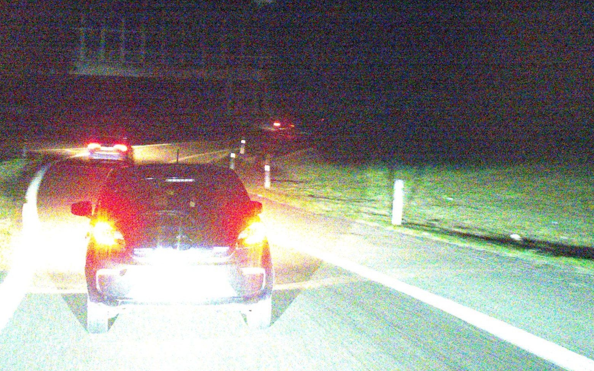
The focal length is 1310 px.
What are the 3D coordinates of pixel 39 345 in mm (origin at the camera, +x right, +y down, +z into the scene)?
(-2104, 1298, 10665)

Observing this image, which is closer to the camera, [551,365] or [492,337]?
[551,365]

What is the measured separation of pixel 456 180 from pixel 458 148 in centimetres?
395

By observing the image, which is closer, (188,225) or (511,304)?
(188,225)

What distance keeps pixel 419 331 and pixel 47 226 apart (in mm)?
15559

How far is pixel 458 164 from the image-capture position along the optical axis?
1969 inches

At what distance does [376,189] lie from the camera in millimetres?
44956

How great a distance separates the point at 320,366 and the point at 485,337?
2.11m

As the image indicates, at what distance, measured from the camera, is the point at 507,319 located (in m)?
12.3

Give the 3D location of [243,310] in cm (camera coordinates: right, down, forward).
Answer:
(-42, 96, 1010)

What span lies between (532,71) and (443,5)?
4.35m

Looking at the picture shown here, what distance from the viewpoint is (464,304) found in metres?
13.7

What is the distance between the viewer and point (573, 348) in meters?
10.5

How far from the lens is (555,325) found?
474 inches

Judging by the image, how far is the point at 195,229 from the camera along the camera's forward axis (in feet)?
33.0

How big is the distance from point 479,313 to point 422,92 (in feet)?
121

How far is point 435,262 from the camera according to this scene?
18904 mm

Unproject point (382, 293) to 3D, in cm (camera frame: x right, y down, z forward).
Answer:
(96, 120, 1474)

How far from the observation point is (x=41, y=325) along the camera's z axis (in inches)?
468

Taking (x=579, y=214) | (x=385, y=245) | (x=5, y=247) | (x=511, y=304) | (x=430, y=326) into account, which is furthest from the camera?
(x=579, y=214)

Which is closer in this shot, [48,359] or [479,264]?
[48,359]

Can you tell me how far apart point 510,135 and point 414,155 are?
4.06 m

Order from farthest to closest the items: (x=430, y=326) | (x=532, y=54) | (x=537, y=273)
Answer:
(x=532, y=54) > (x=537, y=273) > (x=430, y=326)
